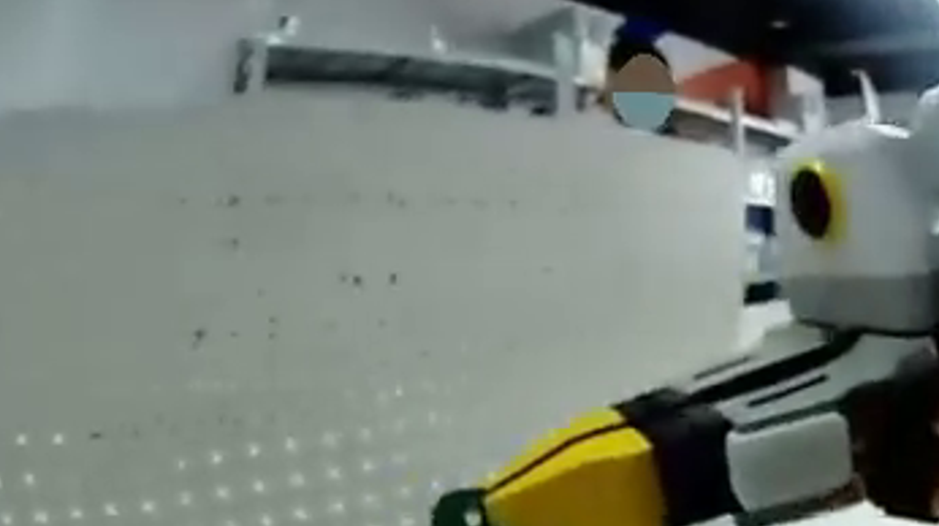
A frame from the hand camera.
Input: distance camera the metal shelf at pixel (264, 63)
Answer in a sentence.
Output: Seen from the camera, the metal shelf at pixel (264, 63) lies at a depth of 194.0 centimetres.
